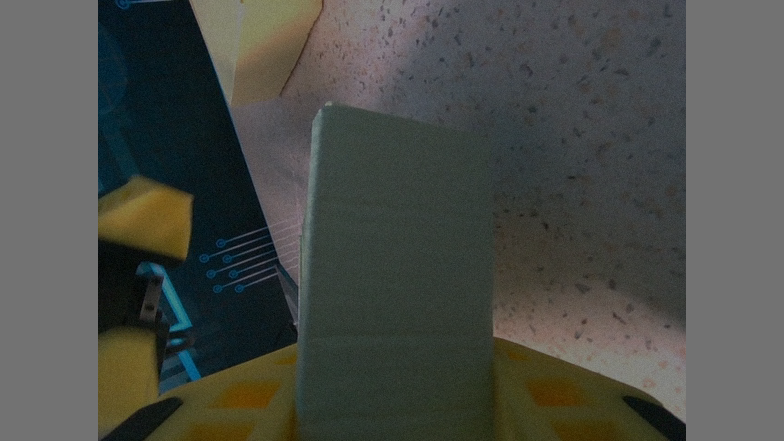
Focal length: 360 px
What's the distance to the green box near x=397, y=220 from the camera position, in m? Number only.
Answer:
0.072
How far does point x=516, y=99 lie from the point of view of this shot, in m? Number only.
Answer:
0.104
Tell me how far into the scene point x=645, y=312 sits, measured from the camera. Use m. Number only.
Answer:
0.093
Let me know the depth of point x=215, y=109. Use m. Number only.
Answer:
0.663
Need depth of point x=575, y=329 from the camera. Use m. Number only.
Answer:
0.115
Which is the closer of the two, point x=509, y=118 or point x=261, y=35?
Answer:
point x=509, y=118
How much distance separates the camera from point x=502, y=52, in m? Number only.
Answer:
0.102
